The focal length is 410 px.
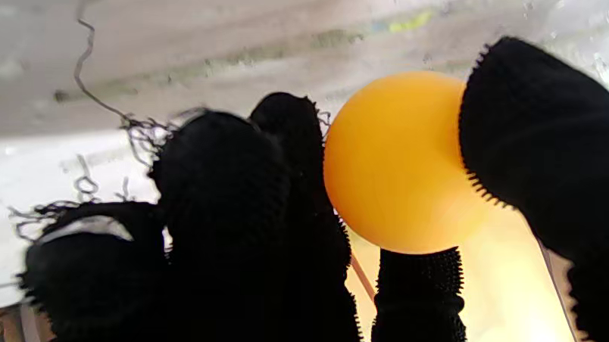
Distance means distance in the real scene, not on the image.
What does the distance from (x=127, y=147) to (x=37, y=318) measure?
352 millimetres

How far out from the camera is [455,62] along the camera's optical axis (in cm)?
17.5

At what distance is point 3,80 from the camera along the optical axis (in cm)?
10.0

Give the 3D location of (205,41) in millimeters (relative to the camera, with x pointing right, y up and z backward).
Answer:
(-26, 34, -111)

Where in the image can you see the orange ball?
[396, 160]

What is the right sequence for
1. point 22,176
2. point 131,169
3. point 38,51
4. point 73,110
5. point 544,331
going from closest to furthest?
point 38,51
point 73,110
point 22,176
point 131,169
point 544,331

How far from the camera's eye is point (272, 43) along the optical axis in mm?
122

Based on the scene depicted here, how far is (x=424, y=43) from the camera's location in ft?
0.494

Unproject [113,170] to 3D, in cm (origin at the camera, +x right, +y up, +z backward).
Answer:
(-7.6, 0.0, -16.5)

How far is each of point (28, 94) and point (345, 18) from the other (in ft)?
0.288

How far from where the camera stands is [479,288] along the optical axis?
0.641 meters

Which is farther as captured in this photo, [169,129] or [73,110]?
[169,129]

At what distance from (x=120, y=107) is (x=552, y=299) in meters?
0.798

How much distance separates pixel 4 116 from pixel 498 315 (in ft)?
2.278

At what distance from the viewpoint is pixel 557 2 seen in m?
0.154

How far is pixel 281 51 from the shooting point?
12.6cm

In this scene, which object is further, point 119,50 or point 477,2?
point 477,2

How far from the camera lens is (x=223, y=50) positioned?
11.7 cm
